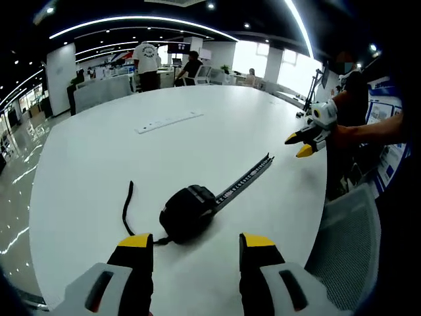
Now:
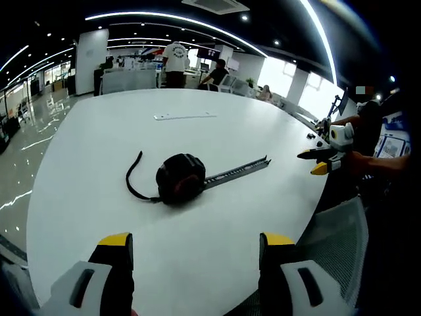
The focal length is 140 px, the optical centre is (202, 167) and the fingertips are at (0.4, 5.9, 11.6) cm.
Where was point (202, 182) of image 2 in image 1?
[213, 209]
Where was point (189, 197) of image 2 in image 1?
[202, 228]
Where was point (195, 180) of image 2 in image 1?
[206, 214]
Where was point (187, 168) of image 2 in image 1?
[196, 205]
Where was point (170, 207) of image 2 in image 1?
[183, 246]
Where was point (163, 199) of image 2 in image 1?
[173, 238]
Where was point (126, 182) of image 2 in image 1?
[125, 226]
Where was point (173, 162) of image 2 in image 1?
[176, 201]
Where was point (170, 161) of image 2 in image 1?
[173, 201]
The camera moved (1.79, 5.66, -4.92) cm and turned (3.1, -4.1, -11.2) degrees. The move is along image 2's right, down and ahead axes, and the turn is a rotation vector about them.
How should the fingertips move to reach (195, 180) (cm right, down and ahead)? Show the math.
Match in image 1: (206, 214)
Lens distortion: small
With the camera's turn undone = (206, 214) rotated by (-3.1, 4.1, 11.2) degrees = (206, 224)
Shift in y = 224 − 180 = 44 px
Pixels from centre = 224 − 167 = 57 px
Depth = (focal length × move down − pixels from centre × move ahead) / shift = (140 × 5.66 − 57 × (-4.92)) / 44 = (792.4 − (-280.44)) / 44 = 1072.84 / 44 = 24.4 cm
Right of the camera = (x − centre x) × depth / focal length = (195 − 202) × 24.4 / 140 = -1.2 cm
Down from the camera = (y − centre y) × depth / focal length = (180 − 167) × 24.4 / 140 = 2.3 cm
From the fingertips = (right, down, depth) − fingertips = (-1.2, 2.3, 24.4) − (0.4, 5.9, 11.6) = (-1.6, -3.6, 12.8) cm
Between the fingers? no
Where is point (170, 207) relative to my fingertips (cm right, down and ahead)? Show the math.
Match in image 1: (183, 246)
Lens distortion: too large to triangulate
Estimated depth ≈ 24.5 cm
Right of the camera ≈ -5.8 cm
Down from the camera ≈ 7.4 cm
From the fingertips = (right, down, depth) − fingertips = (-5.8, 7.4, 24.5) − (0.4, 5.9, 11.6) = (-6.2, 1.5, 12.9) cm
Between the fingers? no
